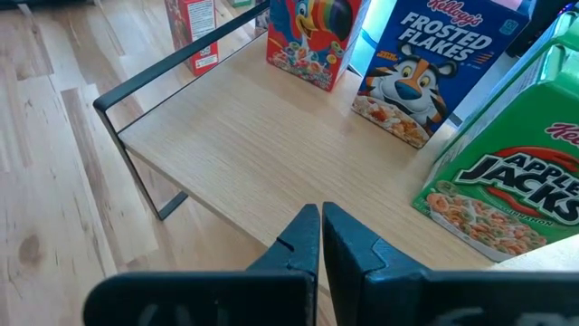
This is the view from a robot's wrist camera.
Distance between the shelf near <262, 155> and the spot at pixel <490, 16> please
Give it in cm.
16.8
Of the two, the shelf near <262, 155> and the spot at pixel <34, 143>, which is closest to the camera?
shelf near <262, 155>
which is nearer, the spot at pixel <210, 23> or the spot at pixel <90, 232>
spot at pixel <90, 232>
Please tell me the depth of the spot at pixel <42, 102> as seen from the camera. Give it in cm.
39.7
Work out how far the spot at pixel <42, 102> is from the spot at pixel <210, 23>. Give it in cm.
25.3
